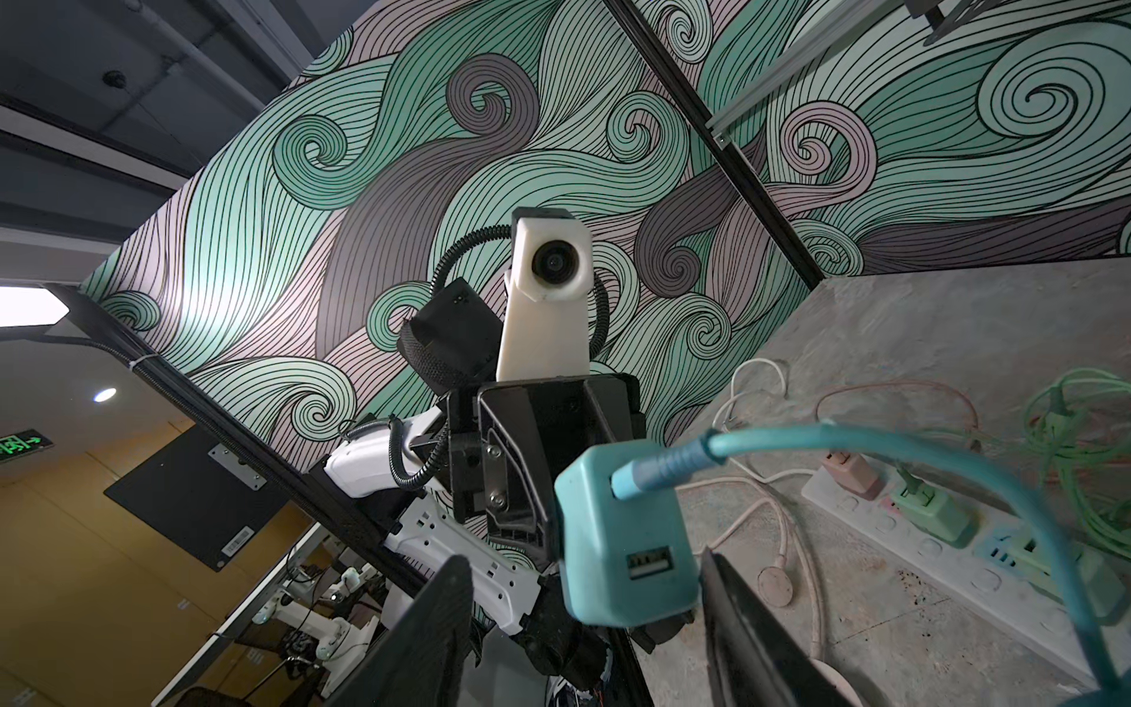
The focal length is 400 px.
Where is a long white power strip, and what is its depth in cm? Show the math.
Location: (972, 572)
Endpoints: (945, 592), (999, 510)
Size in pixels = sqrt((999 - 945)^2 + (592 - 510)^2) = 98 px
Physical size: about 8.1 cm
Distance from the camera = focal length * physical size / size in pixels = 400 * 8.1 / 98 = 33.1 cm
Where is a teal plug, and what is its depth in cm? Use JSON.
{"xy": [630, 572], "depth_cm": 9.6}
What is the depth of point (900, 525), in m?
0.383
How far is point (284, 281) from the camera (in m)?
0.705
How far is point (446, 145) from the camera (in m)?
0.739
